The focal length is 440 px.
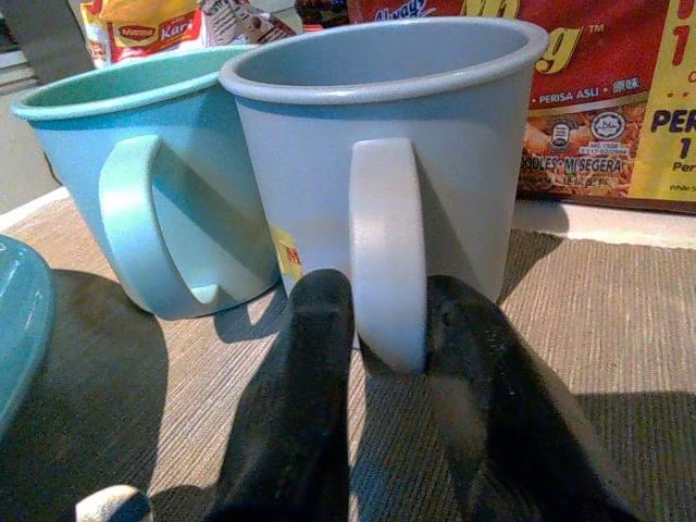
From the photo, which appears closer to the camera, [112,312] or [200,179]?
[200,179]

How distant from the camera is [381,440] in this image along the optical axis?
10.7 cm

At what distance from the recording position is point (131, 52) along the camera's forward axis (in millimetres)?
275

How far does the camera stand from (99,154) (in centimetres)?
12.3

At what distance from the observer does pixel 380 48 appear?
162 mm

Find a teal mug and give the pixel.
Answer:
(153, 185)

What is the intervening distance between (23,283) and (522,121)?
0.478 feet

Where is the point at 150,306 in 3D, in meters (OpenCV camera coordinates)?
(-0.052, 0.013, 0.115)

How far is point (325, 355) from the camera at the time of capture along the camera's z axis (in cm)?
6.7

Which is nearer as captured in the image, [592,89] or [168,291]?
[168,291]

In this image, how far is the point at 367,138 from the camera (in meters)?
0.096

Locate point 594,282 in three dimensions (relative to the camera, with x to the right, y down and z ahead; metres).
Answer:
(0.078, 0.009, 0.139)

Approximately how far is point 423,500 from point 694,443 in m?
0.061

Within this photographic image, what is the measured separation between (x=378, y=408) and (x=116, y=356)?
9.4 centimetres

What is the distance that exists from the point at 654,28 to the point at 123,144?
164mm

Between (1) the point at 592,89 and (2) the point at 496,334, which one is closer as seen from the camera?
(2) the point at 496,334

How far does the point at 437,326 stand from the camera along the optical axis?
0.081 meters

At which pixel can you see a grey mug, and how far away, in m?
(381, 163), 0.090 m

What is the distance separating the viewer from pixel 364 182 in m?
0.086
